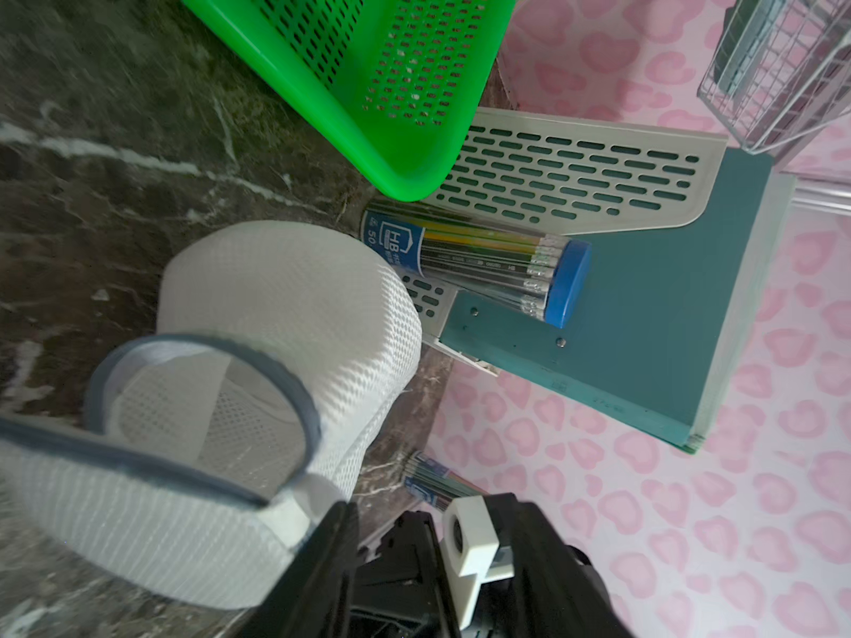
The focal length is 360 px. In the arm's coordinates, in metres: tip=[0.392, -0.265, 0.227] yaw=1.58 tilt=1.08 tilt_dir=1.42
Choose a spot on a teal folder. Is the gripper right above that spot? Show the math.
Teal folder: pixel (651, 337)
Going straight down, the gripper lands at: (67, 306)
Offset right in the picture ≈ 0.250 m
Offset up in the picture ≈ -0.088 m
Picture right, in the arm's axes = (cos(yaw), sin(yaw)) = (cos(1.58), sin(1.58)) = (-0.009, 1.000)
Picture up, in the arm's axes = (-sin(yaw), cos(yaw)) = (-1.000, -0.009)
Move = offset right × picture right + offset up × picture up = 0.250 × (-0.009, 1.000) + (-0.088) × (-1.000, -0.009) = (0.086, 0.251) m
Target = tip + move = (0.392, -0.265) + (0.086, 0.251) = (0.478, -0.014) m
Length of the move = √(0.086² + 0.251²) = 0.265 m
Lined up (within 0.02 m)? 0.265 ≥ 0.02, so no
